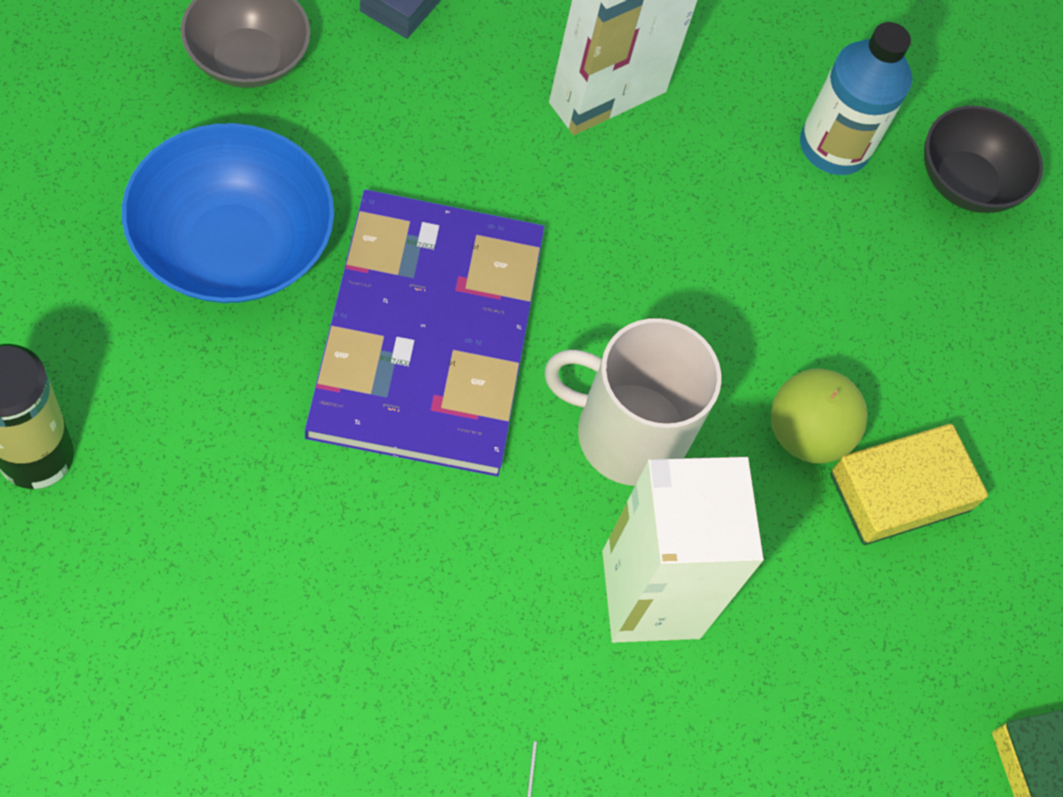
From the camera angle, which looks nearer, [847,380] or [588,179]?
[847,380]

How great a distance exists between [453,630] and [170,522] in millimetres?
219

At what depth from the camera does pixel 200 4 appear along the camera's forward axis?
1255mm

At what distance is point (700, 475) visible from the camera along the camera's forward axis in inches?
38.11

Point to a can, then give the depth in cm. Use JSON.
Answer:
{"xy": [30, 422], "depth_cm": 99.7}

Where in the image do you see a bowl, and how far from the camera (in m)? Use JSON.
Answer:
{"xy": [981, 159], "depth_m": 1.322}

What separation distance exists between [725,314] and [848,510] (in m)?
0.19

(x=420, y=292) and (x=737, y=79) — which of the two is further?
(x=737, y=79)

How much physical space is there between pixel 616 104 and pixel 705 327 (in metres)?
0.21

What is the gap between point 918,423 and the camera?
1207 millimetres

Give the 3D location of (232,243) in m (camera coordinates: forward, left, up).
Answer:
(1.193, 0.235, 0.122)

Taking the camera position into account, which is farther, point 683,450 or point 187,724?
point 683,450

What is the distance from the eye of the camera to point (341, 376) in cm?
114.2

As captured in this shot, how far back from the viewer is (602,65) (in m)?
1.21

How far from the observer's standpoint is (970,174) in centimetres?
131.3

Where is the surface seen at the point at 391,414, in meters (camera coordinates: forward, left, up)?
(1.134, 0.104, -0.012)

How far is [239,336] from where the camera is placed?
116.5 centimetres

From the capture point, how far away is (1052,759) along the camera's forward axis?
1.07 meters

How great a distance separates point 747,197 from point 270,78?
0.41 m
